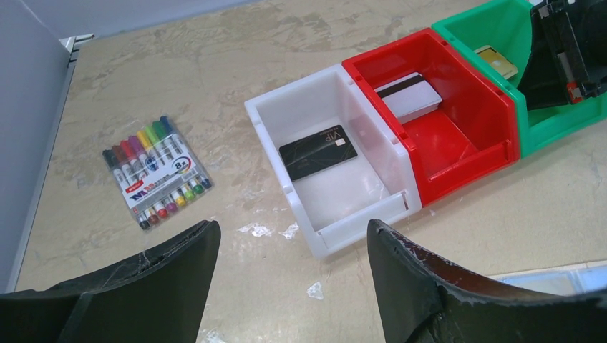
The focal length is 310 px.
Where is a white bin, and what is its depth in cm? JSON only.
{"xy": [361, 191], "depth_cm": 35.5}
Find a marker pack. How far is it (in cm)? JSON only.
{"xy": [161, 176], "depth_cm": 38.4}
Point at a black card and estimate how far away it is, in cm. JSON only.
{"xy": [321, 150], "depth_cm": 38.5}
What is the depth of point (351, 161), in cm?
37.5
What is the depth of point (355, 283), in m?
0.31
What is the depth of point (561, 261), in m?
0.30
